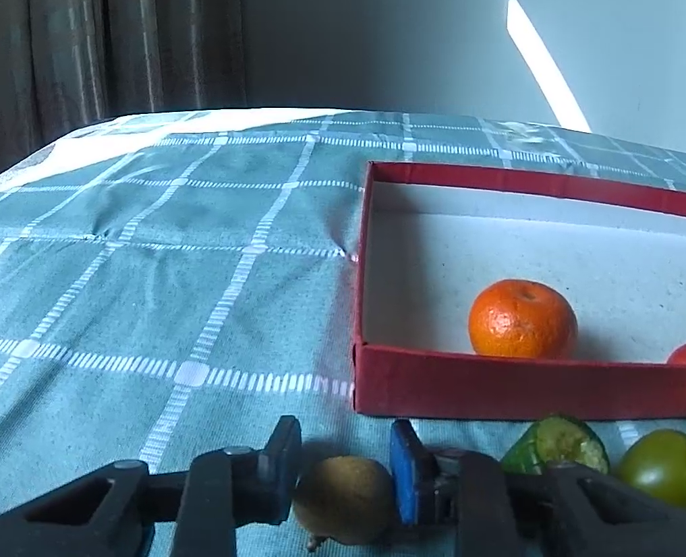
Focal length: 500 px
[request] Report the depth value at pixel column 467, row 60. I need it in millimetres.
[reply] 1045
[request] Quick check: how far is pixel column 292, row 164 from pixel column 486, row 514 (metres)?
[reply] 0.367
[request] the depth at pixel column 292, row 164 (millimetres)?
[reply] 409
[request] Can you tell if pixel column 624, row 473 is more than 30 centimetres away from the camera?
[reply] nope
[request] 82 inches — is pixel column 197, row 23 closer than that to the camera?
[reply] yep
